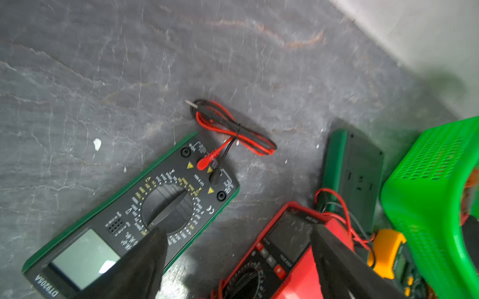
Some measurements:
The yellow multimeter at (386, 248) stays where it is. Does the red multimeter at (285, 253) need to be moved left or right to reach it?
Right.
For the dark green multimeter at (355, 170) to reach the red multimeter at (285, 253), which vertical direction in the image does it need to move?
Down.
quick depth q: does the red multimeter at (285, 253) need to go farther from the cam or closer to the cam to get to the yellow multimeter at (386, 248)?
Farther.
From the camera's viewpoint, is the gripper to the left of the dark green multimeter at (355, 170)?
Yes.
